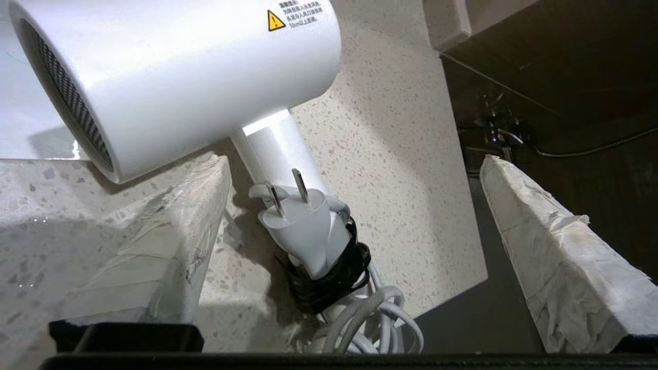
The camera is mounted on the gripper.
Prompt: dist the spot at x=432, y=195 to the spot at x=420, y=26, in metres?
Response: Around 0.208 metres, point to point.

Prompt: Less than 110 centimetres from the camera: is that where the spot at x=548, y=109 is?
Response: yep

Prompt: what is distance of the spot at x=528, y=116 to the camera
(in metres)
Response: About 0.782 metres.

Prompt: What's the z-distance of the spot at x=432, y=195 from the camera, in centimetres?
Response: The camera is 32.7 centimetres from the spot at x=432, y=195.

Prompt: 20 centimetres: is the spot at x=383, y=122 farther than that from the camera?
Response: yep

